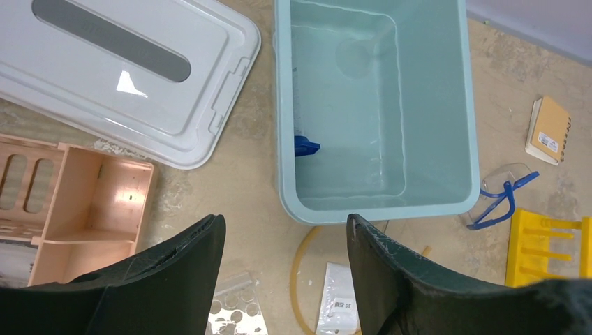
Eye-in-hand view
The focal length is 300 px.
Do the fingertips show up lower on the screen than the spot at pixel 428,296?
no

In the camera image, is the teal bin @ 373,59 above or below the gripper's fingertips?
above

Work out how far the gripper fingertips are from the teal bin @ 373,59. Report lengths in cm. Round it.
38 centimetres

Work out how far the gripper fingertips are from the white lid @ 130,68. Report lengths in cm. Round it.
30 centimetres

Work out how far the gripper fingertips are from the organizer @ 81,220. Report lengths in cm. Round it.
27 centimetres

